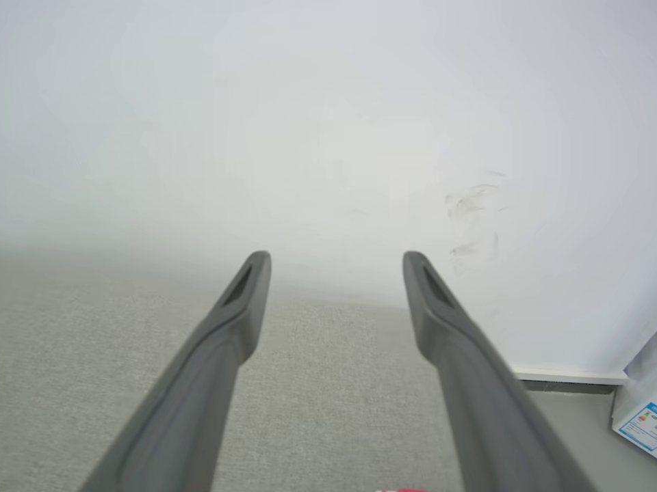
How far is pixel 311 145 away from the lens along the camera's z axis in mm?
502

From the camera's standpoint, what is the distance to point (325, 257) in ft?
1.973

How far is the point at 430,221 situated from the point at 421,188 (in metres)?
0.063

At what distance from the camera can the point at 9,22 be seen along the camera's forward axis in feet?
1.365

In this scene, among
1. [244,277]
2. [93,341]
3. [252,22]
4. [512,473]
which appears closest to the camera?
[512,473]

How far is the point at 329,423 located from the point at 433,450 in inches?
3.79

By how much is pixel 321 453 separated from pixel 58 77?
57.4 cm

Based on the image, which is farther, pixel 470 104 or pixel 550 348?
pixel 550 348

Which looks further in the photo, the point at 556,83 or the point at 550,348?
the point at 550,348

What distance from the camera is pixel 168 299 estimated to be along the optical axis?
41.6 centimetres

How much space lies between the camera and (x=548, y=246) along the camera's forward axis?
59.7 cm

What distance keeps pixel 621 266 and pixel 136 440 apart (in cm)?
81.9

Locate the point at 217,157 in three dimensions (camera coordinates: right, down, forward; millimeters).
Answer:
(-169, -135, 510)

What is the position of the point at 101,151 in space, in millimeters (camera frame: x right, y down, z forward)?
(-344, -144, 504)

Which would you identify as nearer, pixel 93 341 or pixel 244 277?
pixel 244 277

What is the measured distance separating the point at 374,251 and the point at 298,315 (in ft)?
0.733

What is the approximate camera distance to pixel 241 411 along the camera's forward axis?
0.980ft

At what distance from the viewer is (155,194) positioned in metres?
0.539

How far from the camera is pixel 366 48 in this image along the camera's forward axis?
0.438 m

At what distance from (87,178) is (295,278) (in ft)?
1.229

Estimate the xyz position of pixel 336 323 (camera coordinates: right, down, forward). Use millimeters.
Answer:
(10, 97, 424)

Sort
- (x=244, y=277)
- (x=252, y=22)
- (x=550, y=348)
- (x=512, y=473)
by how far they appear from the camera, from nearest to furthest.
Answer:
(x=512, y=473)
(x=244, y=277)
(x=252, y=22)
(x=550, y=348)

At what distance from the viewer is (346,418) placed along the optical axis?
310 mm
